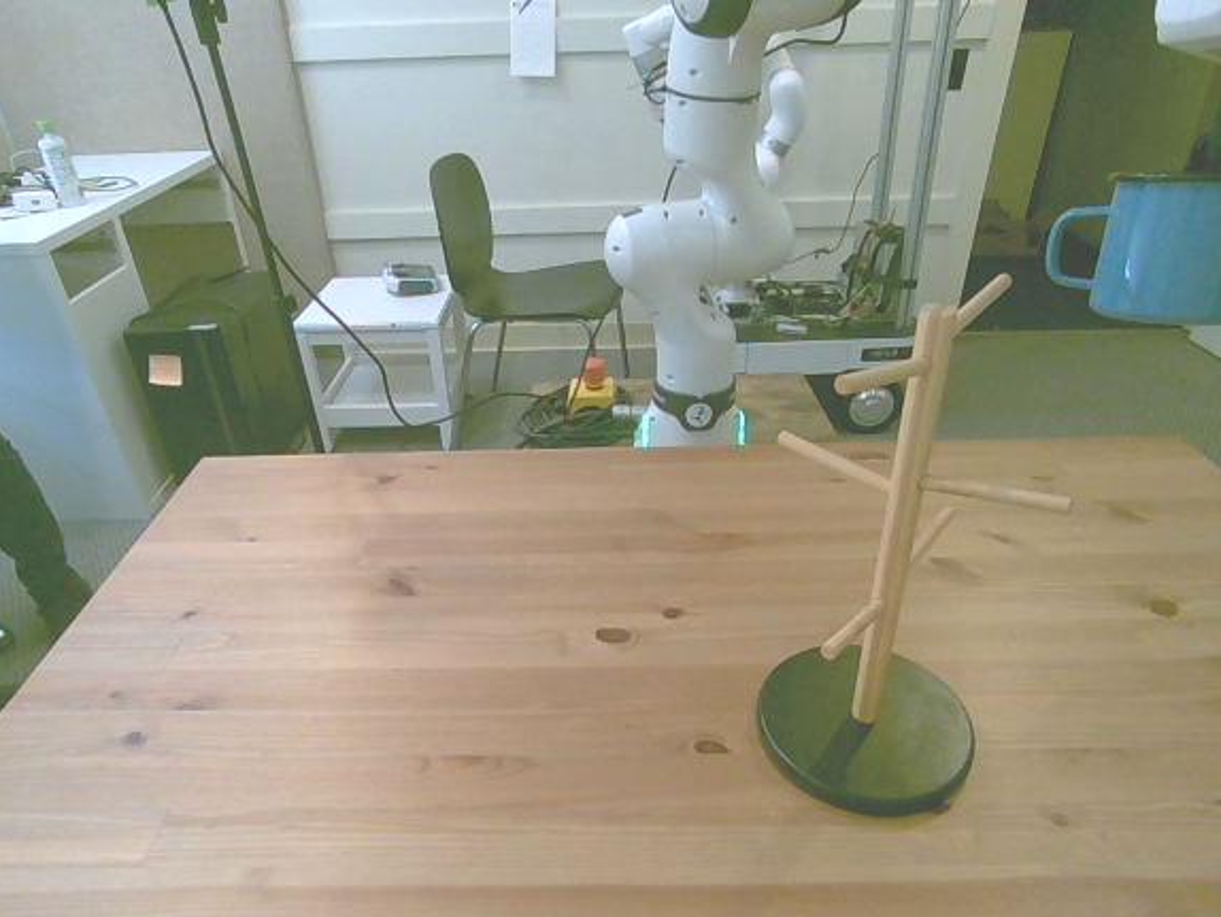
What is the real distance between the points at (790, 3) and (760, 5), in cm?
3.4
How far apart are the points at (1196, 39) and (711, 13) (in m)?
0.464
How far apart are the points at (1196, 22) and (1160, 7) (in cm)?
2.1
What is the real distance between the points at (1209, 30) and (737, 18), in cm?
47.0
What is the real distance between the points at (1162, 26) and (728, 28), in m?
0.461
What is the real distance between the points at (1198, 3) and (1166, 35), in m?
0.019
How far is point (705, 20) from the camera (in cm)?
79.3
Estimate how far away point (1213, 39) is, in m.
0.428
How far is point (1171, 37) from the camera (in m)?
0.431
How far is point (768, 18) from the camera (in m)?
0.808
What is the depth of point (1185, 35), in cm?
42.5
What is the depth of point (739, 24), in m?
0.805
